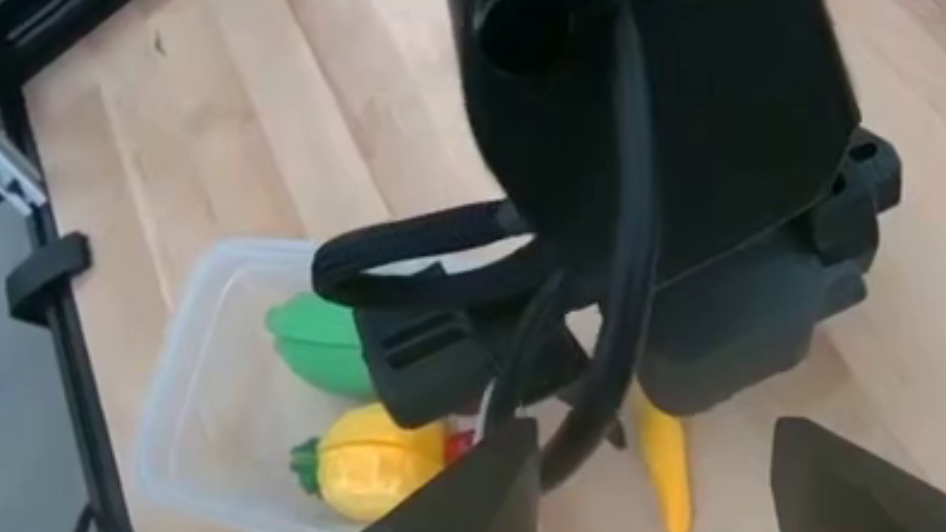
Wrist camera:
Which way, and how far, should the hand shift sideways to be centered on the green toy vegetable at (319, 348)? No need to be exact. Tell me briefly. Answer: For the green toy vegetable at (319, 348): 0.13 m left.
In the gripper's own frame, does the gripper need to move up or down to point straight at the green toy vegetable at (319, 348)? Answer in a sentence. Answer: To aim directly at the green toy vegetable at (319, 348), the end effector must shift, in its own frame, down.
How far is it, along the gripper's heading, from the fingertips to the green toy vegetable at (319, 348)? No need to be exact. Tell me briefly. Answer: 0.21 m in the pointing direction.
